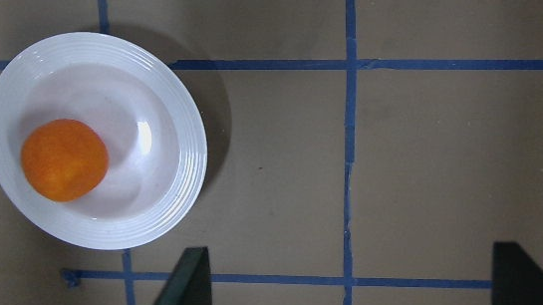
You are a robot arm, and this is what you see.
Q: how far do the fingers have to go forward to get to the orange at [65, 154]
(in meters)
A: About 0.270 meters.
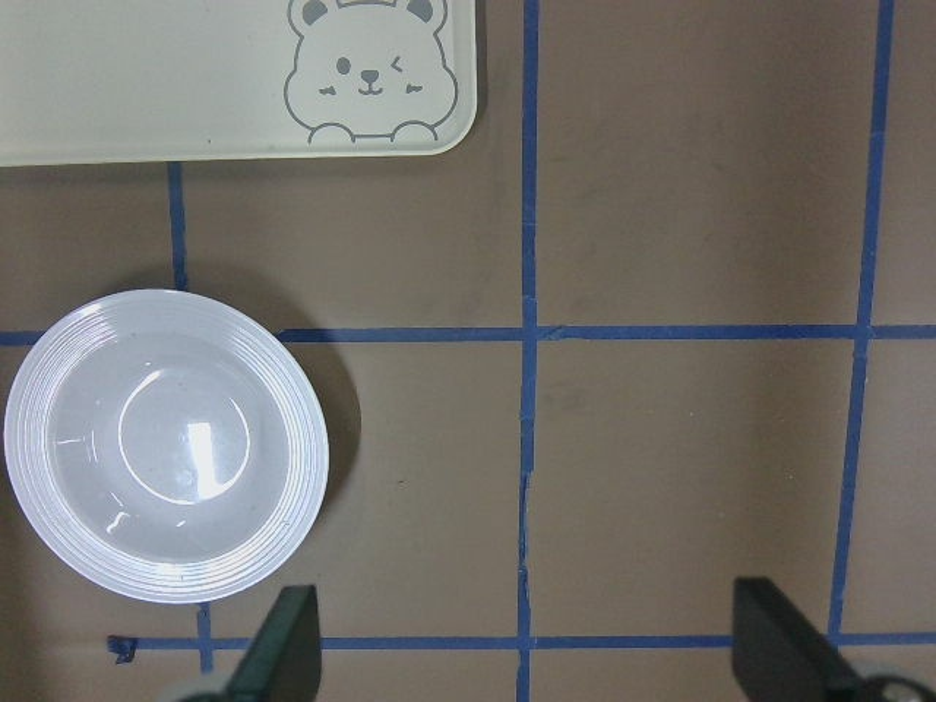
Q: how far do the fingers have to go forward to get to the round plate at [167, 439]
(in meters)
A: About 0.329 meters.
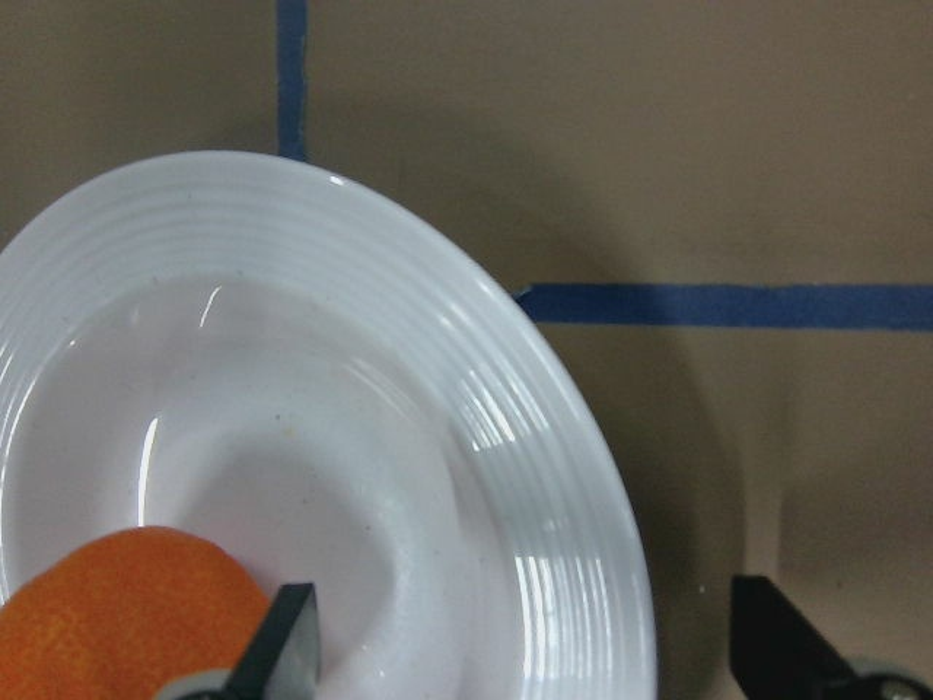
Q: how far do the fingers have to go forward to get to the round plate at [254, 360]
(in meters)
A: About 0.029 meters.
